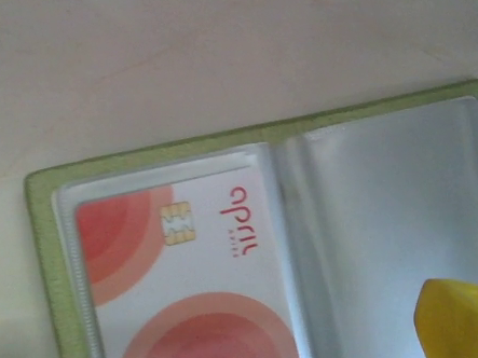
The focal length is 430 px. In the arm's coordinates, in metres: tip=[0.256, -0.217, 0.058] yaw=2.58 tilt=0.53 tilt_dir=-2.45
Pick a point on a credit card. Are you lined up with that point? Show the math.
Credit card: pixel (186, 319)
Spot straight below the gripper: (179, 262)
Offset right in the picture ≈ 0.002 m
Offset up in the picture ≈ -0.019 m
Picture right, in the arm's axes = (cos(yaw), sin(yaw)) = (cos(2.58), sin(2.58)) = (-0.846, 0.533)
Picture up, in the arm's axes = (-sin(yaw), cos(yaw)) = (-0.533, -0.846)
Move = offset right × picture right + offset up × picture up = 0.002 × (-0.846, 0.533) + (-0.019) × (-0.533, -0.846) = (0.008, 0.017) m
Target = tip + move = (0.256, -0.217) + (0.008, 0.017) = (0.264, -0.200) m
Distance to move = √(0.008² + 0.017²) = 0.019 m
Lined up (within 0.02 m)? 0.019 < 0.02, so yes
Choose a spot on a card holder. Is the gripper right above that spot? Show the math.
Card holder: pixel (395, 211)
Spot straight below the gripper: (179, 262)
Offset right in the picture ≈ 0.075 m
Offset up in the picture ≈ 0.014 m
Picture right, in the arm's axes = (cos(yaw), sin(yaw)) = (cos(2.58), sin(2.58)) = (-0.846, 0.533)
Picture up, in the arm's axes = (-sin(yaw), cos(yaw)) = (-0.533, -0.846)
Move = offset right × picture right + offset up × picture up = 0.075 × (-0.846, 0.533) + 0.014 × (-0.533, -0.846) = (-0.071, 0.028) m
Target = tip + move = (0.256, -0.217) + (-0.071, 0.028) = (0.185, -0.189) m
Distance to move = √((-0.071)² + 0.028²) = 0.076 m
Lined up (within 0.02 m)? 0.076 ≥ 0.02, so no
